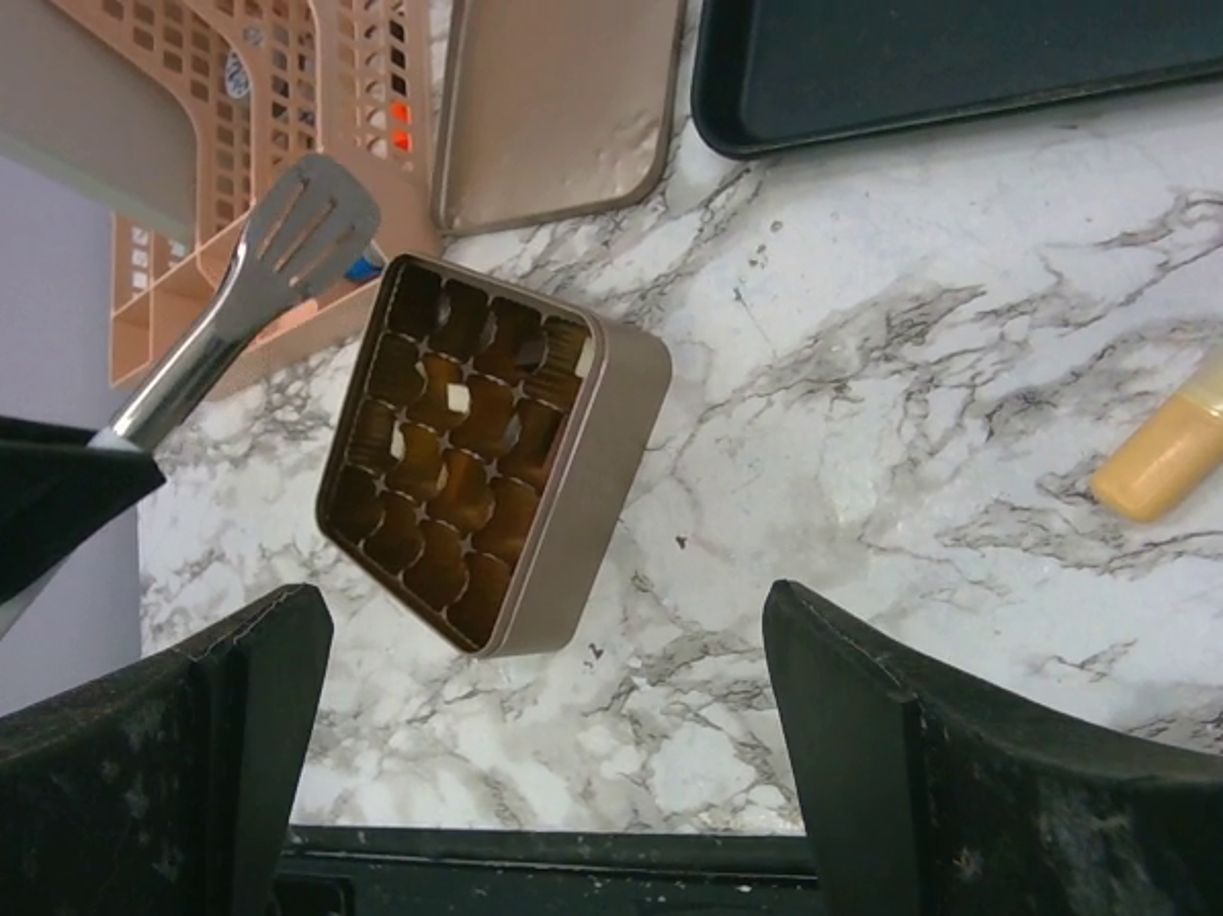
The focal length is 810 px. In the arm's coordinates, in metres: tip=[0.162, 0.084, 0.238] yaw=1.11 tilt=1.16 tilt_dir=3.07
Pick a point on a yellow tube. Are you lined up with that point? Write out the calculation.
Yellow tube: pixel (1166, 460)
Where the gripper would land if lowered straight down: (936, 603)
Error right in the picture: about 0.082 m
Error up in the picture: about 0.045 m
Picture right, in the arm's axes = (cos(yaw), sin(yaw)) = (cos(1.11), sin(1.11)) = (0.445, 0.896)
Picture up, in the arm's axes = (-sin(yaw), cos(yaw)) = (-0.896, 0.445)
Move = error right * picture right + error up * picture up = 0.082 * (0.445, 0.896) + 0.045 * (-0.896, 0.445) = (-0.004, 0.093) m
Target = tip + move = (0.162, 0.084) + (-0.004, 0.093) = (0.158, 0.177) m
Distance to move = sqrt((-0.004)^2 + 0.093^2) = 0.093 m
Lined up (within 0.02 m)? 0.093 >= 0.02, so no
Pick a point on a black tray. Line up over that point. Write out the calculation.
Black tray: pixel (793, 72)
Where the gripper would land if lowered straight down: (936, 603)
Error right in the picture: about -0.042 m
Error up in the picture: about 0.248 m
Picture right, in the arm's axes = (cos(yaw), sin(yaw)) = (cos(1.11), sin(1.11)) = (0.445, 0.896)
Picture up, in the arm's axes = (-sin(yaw), cos(yaw)) = (-0.896, 0.445)
Move = error right * picture right + error up * picture up = -0.042 * (0.445, 0.896) + 0.248 * (-0.896, 0.445) = (-0.241, 0.073) m
Target = tip + move = (0.162, 0.084) + (-0.241, 0.073) = (-0.079, 0.157) m
Distance to move = sqrt((-0.241)^2 + 0.073^2) = 0.252 m
Lined up already (within 0.02 m)? 0.252 >= 0.02, so no
